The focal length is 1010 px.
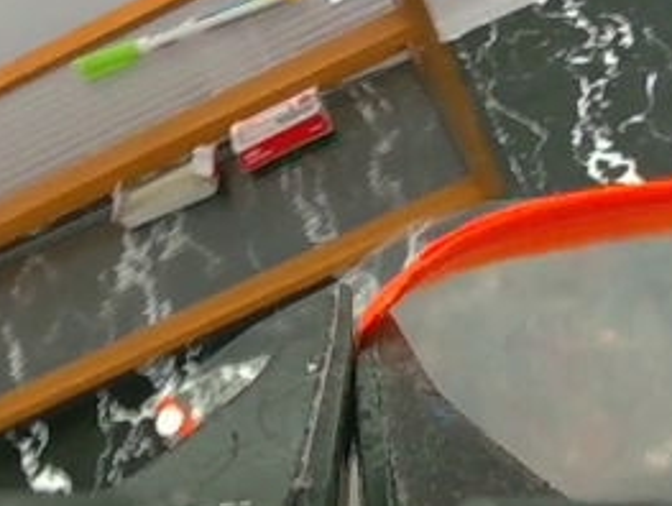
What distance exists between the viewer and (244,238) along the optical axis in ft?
2.215

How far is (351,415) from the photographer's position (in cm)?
12.2

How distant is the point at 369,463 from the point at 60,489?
0.560m

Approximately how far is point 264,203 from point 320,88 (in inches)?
4.33

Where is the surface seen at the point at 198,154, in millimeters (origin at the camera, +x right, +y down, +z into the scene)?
(-98, -70, 715)

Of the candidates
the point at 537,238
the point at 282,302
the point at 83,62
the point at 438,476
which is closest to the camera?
the point at 438,476

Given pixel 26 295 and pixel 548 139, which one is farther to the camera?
pixel 26 295

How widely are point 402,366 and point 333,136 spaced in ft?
1.956

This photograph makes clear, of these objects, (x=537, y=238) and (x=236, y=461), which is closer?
(x=236, y=461)

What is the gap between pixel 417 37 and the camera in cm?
49.8

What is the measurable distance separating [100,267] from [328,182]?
6.85 inches

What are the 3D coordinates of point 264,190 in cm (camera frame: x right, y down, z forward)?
(-4.9, -4.4, 69.7)

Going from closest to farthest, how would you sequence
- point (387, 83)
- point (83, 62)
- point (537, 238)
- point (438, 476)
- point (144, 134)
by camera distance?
point (438, 476) < point (537, 238) < point (144, 134) < point (83, 62) < point (387, 83)

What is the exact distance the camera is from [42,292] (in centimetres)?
72.1

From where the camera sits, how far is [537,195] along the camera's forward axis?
0.605 metres

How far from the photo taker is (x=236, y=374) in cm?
59.9

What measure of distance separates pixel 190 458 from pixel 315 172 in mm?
604

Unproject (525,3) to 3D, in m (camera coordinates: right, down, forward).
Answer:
(0.137, -0.181, 0.715)

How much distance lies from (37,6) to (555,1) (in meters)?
0.360

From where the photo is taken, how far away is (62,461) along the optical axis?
62.3 cm

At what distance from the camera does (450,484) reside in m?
0.081

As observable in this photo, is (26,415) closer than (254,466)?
No

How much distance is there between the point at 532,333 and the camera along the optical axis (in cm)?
18.0
